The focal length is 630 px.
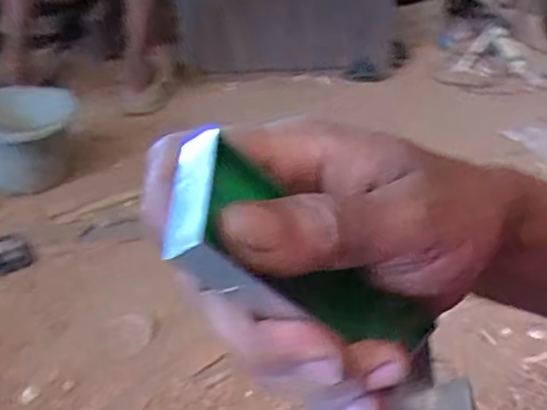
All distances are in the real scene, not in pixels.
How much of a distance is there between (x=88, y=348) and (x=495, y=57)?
1.758m

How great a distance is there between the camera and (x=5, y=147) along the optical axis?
1.494m

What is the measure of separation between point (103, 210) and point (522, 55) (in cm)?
155.6

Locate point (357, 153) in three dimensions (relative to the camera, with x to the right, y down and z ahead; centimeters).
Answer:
(2.5, -1.5, 18.8)

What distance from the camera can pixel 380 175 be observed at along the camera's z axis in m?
0.187

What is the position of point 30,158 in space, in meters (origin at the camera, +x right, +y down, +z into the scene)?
(-0.575, -0.110, 1.521)

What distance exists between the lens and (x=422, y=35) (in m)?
2.255

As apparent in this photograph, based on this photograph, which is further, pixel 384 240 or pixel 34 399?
pixel 34 399

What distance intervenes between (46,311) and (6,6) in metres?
1.291

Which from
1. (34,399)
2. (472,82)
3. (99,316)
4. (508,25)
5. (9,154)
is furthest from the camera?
(508,25)

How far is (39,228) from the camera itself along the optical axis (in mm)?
1265

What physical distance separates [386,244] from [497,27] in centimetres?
240.2

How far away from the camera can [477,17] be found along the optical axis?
244.4 cm

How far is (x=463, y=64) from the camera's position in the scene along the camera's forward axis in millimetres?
2189

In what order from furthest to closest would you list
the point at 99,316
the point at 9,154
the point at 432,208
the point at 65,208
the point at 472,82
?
the point at 472,82, the point at 9,154, the point at 65,208, the point at 99,316, the point at 432,208

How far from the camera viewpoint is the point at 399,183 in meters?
0.186

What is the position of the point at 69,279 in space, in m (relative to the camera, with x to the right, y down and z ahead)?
(-0.365, 0.135, 1.139)

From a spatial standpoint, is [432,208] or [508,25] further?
[508,25]

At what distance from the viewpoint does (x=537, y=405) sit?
32.76 inches

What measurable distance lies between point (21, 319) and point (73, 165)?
63.8cm

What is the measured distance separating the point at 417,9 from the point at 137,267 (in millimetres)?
1541

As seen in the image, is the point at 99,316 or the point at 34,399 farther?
the point at 99,316

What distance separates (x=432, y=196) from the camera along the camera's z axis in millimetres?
185
